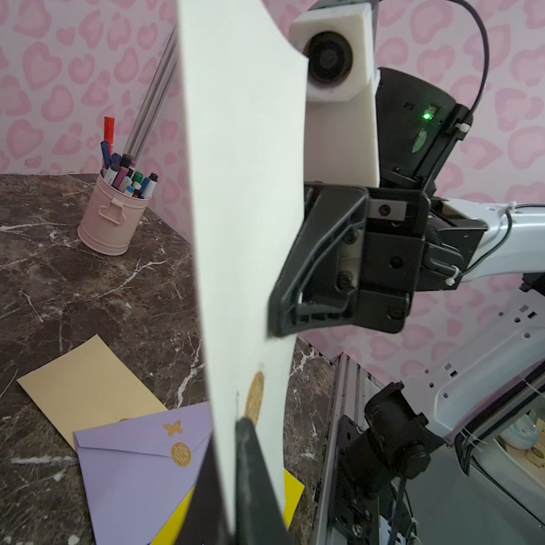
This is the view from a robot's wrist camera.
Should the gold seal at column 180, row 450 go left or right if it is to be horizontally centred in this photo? right
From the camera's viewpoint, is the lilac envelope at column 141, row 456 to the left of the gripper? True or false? true
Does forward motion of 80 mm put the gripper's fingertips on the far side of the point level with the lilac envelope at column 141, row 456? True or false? false
